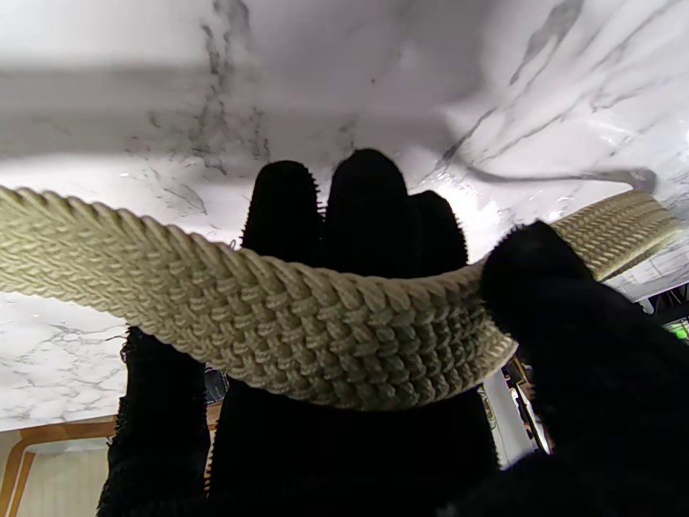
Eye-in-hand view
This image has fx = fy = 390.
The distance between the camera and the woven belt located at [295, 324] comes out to 0.08 metres.
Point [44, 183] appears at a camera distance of 0.12 metres.
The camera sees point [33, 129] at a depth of 0.10 metres.
